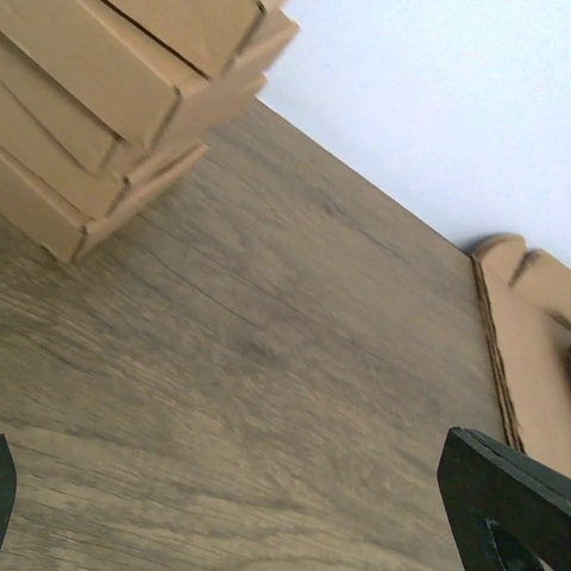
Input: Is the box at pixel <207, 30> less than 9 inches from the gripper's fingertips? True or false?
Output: true
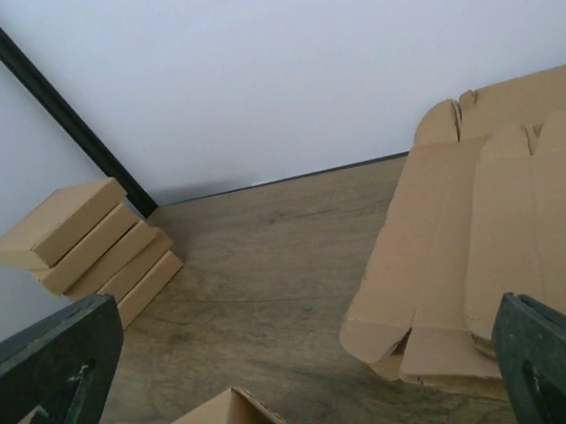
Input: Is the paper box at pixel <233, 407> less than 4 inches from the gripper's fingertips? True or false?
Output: false
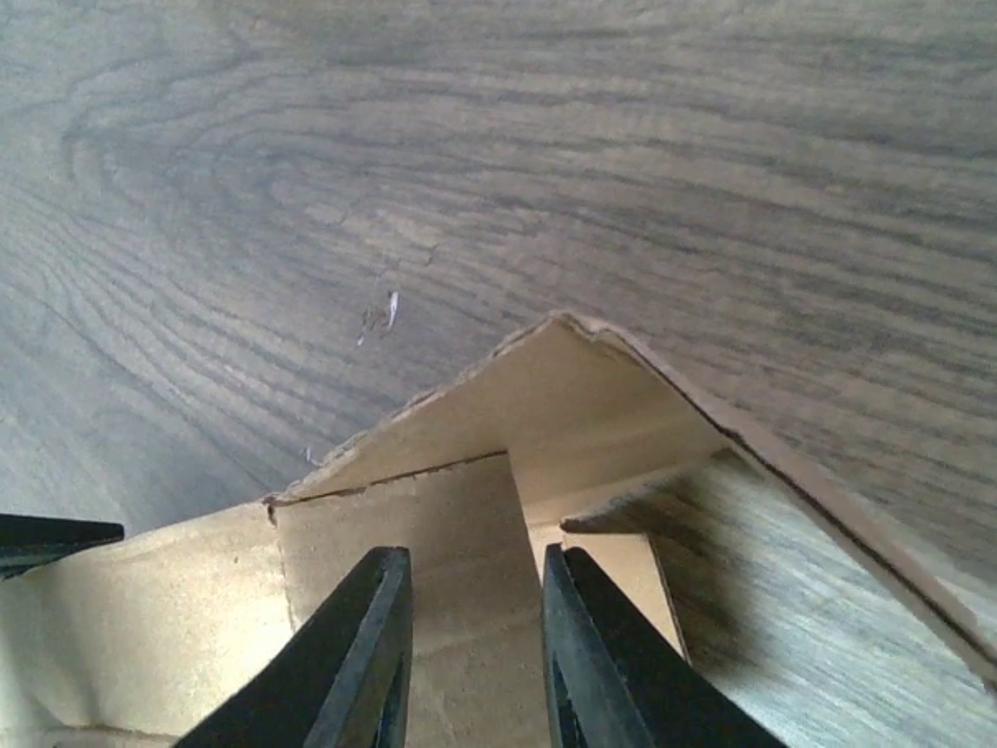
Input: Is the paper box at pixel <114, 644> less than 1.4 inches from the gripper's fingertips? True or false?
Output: false
